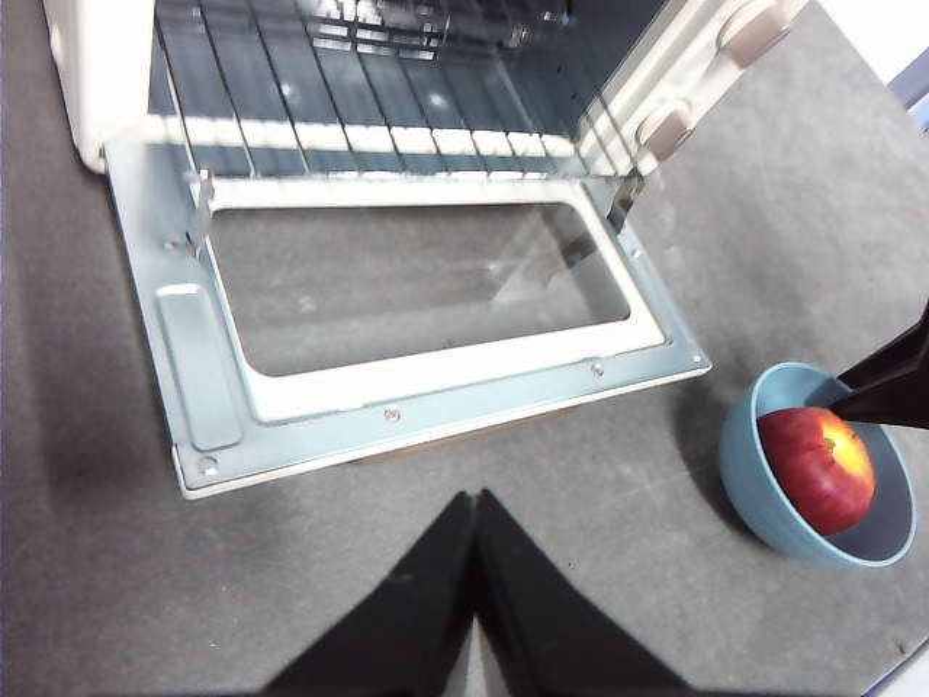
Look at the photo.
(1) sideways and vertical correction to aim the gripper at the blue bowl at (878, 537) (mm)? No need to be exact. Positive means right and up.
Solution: [225, -158]
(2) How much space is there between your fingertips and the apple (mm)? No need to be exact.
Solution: 302
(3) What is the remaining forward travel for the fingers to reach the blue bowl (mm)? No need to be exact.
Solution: 206
